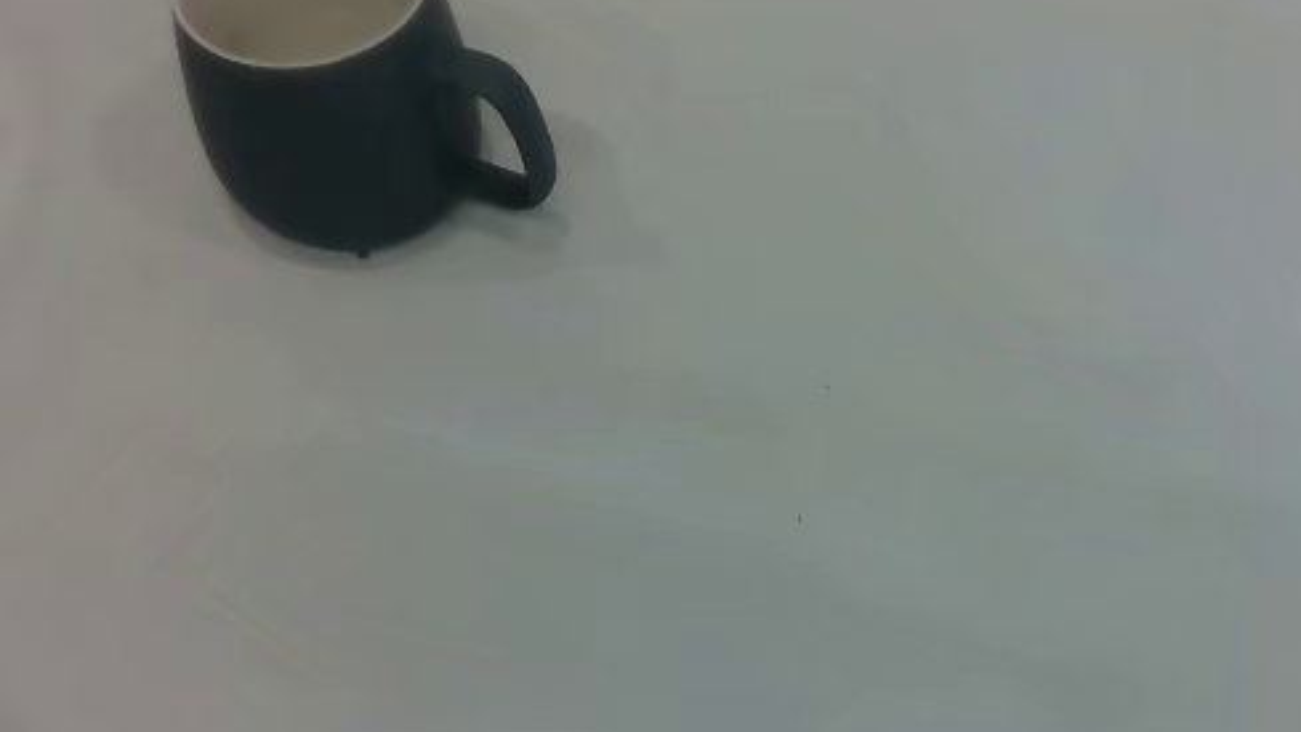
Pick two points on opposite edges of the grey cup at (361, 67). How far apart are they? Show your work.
True span ≈ 9.1 cm
Endpoints: (195, 117), (460, 38)
Span in pixels = √((460 - 195)² + (117 - 38)²) = 277 px
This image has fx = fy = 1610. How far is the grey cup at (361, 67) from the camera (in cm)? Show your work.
Distance from the camera = focal length × true span / span in pixels = 1610 × 9.1 / 277 = 52.9 cm
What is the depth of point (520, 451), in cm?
54.2
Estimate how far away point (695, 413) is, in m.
0.551
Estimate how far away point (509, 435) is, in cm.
54.5
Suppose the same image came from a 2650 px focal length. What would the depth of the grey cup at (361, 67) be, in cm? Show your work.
Distance from the camera = focal length × true span / span in pixels = 2650 × 9.1 / 277 = 87.1 cm
